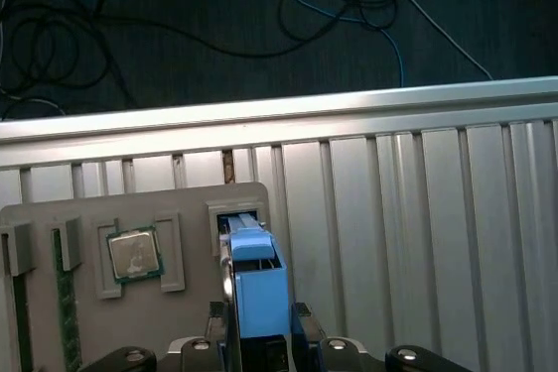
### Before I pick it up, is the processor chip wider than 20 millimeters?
Yes.

